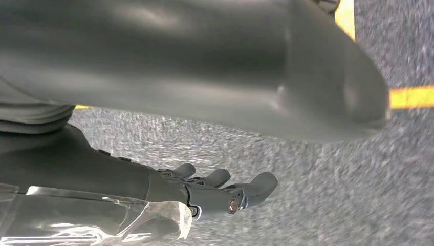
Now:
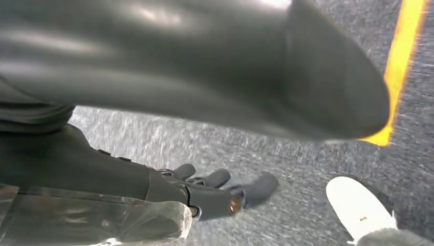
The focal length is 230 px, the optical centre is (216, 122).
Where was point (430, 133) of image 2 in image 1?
out of view
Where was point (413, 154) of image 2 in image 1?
out of view
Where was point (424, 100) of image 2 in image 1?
out of view
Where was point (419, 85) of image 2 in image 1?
out of view
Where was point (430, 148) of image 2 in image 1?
out of view
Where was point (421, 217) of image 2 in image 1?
out of view
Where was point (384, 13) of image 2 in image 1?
out of view
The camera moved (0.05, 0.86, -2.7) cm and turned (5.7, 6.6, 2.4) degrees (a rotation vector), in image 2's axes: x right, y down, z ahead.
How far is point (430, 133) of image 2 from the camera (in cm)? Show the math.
Match in image 1: out of view, so can't triangulate
Depth by eye ≈ 58.9 cm
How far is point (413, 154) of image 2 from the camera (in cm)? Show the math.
Match in image 1: out of view, so can't triangulate
Depth by eye ≈ 59.9 cm
